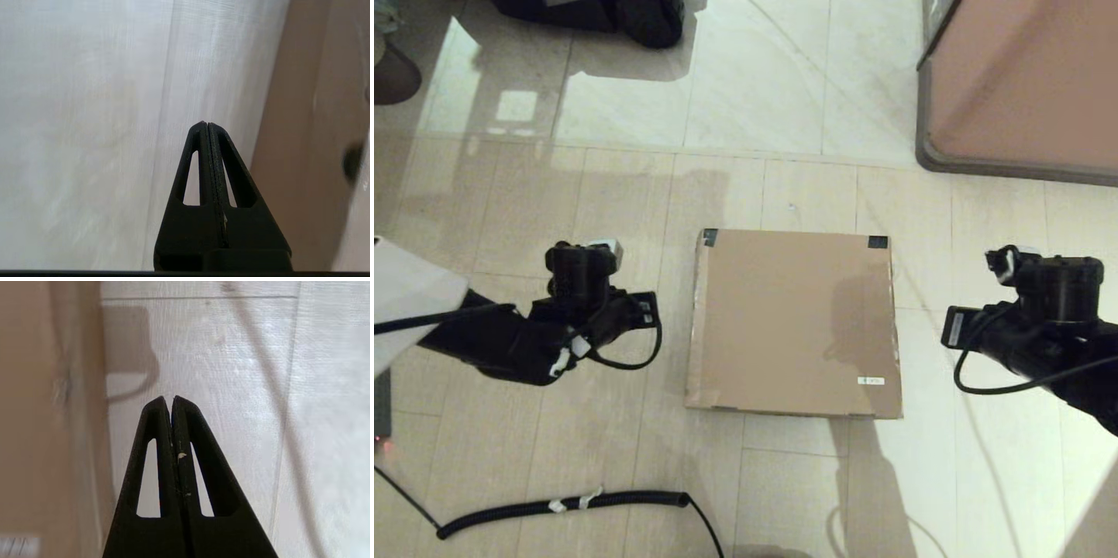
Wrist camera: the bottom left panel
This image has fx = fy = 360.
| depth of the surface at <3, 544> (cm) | 21.3 |
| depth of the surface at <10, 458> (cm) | 20.8 |
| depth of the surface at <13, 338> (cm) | 19.4 |
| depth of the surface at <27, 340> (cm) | 19.5 |
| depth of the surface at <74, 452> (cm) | 21.6 |
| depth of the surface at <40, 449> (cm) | 21.1 |
